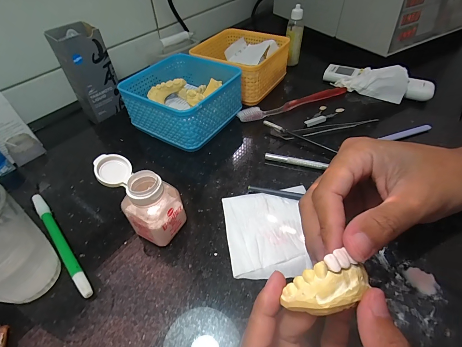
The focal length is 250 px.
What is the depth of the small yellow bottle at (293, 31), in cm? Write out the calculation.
Edges: (298, 3), (289, 66)
Real size ≈ 13.0 cm
Size in the image = √((298 - 289)² + (66 - 3)²) = 64 px
Depth = focal length × real size / size in the image = 250 × 13.0 / 64 = 50.8 cm
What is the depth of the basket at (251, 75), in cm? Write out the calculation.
Edges: (212, 36), (271, 91)
Real size ≈ 13.9 cm
Size in the image = √((271 - 212)² + (91 - 36)²) = 81 px
Depth = focal length × real size / size in the image = 250 × 13.9 / 81 = 42.9 cm
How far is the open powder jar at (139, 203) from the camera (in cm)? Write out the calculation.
Edges: (101, 154), (167, 244)
Real size ≈ 10.4 cm
Size in the image = √((167 - 101)² + (244 - 154)²) = 112 px
Depth = focal length × real size / size in the image = 250 × 10.4 / 112 = 23.2 cm
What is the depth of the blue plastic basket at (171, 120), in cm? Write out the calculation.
Edges: (118, 89), (241, 90)
Real size ≈ 18.0 cm
Size in the image = √((241 - 118)² + (90 - 89)²) = 123 px
Depth = focal length × real size / size in the image = 250 × 18.0 / 123 = 36.6 cm
